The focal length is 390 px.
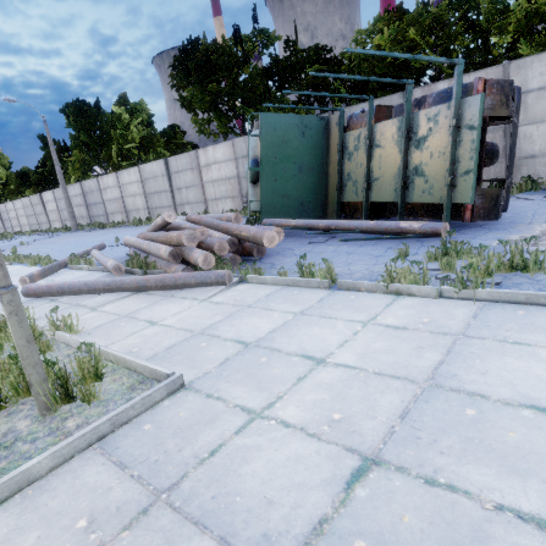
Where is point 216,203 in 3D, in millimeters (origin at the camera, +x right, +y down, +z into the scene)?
(-3173, -3866, 21430)

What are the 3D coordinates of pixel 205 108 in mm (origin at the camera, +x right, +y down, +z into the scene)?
(-3896, -9417, 22040)

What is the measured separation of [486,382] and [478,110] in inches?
243

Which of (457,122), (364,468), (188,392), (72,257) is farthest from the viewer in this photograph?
(72,257)

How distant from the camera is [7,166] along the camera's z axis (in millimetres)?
49063

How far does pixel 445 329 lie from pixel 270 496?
273 centimetres

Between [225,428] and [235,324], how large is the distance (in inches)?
89.5

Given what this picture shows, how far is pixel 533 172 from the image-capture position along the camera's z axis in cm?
1244

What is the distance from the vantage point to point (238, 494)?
249 cm

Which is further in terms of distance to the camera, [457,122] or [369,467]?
[457,122]

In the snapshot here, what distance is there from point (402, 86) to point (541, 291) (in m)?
13.2

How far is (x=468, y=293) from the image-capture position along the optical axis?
492 centimetres

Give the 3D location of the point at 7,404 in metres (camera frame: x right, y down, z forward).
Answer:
(-2.90, 1.44, 4.08)

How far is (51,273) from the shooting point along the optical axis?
38.6 feet

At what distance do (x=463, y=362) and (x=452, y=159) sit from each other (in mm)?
5738

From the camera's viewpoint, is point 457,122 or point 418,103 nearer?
point 457,122

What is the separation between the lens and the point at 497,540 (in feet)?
6.61

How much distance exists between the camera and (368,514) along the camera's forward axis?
2.24 meters

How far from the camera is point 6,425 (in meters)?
3.67

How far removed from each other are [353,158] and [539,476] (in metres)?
10.2

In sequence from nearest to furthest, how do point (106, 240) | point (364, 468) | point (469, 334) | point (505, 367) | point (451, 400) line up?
point (364, 468), point (451, 400), point (505, 367), point (469, 334), point (106, 240)

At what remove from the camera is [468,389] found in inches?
127

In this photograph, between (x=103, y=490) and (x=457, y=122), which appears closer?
(x=103, y=490)
